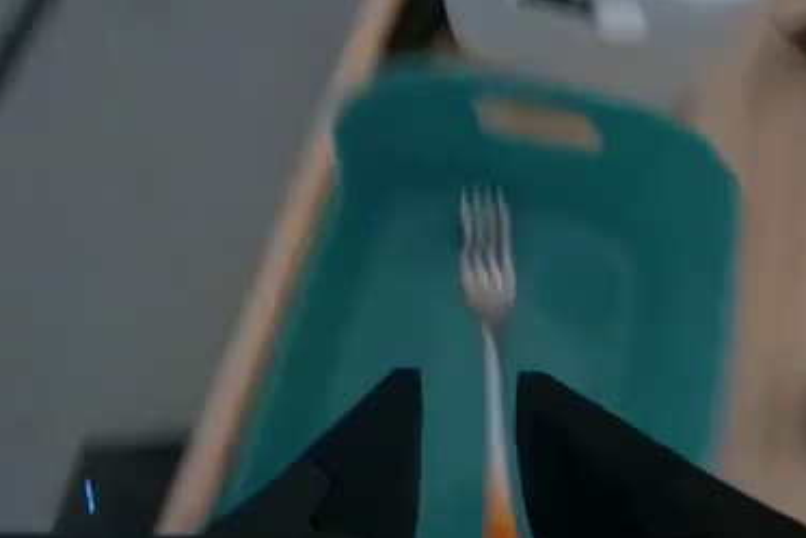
| left or right from the jaws to the fork at [487, 240] | Right. |
| the white bin at [625, 39] left-right relation to gripper | Right. |
| Vertical direction from the tool axis to the white bin at [625, 39] in wrist view | Up. |
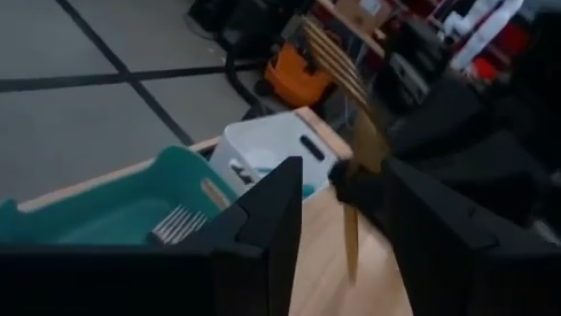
| left or right from the jaws to the fork at [181, 222] | Left. |
| Vertical direction from the tool axis to the fork at [181, 222] in wrist view | Down. |
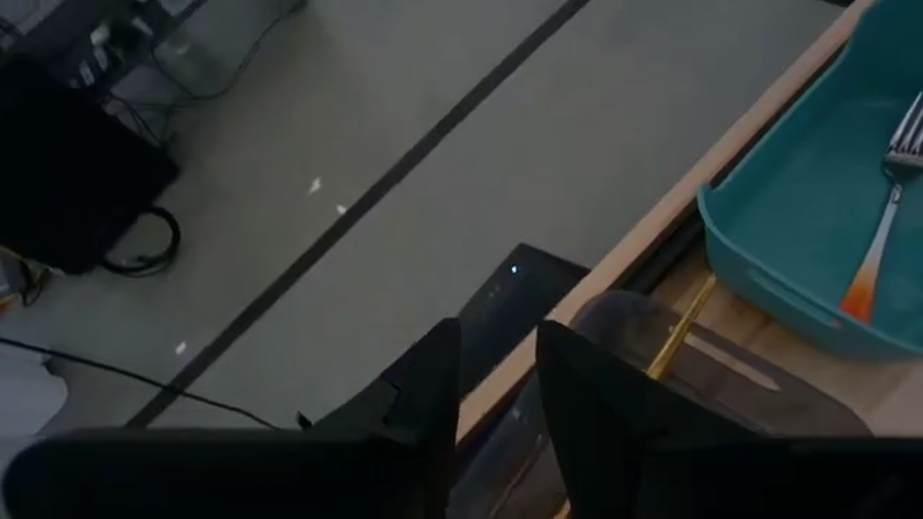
| left or right from the jaws to the teal bin at [793, 209] | Right. |
| Vertical direction from the tool axis to the fork at [902, 165] in wrist view | Up. |
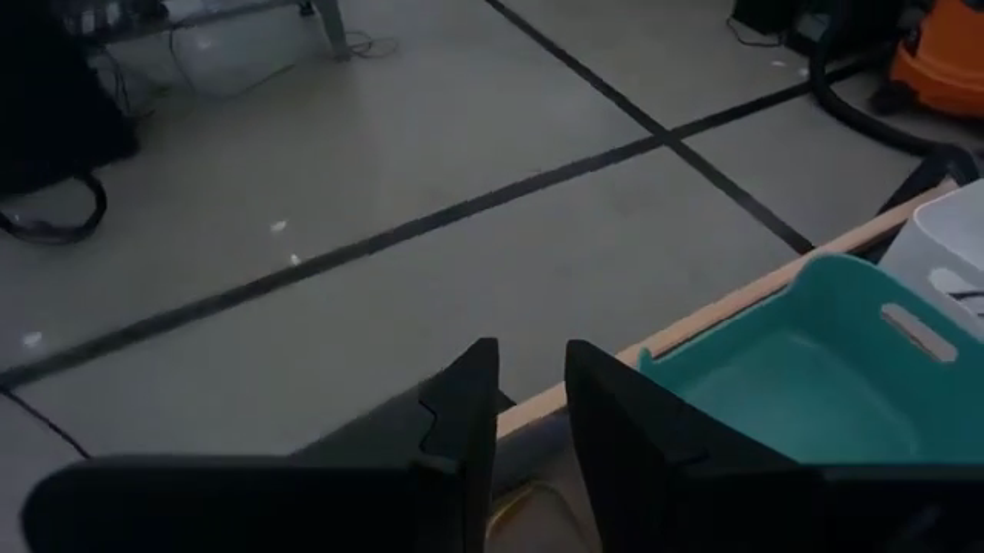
| left or right from the jaws to the white bin at [934, 255] | Right. |
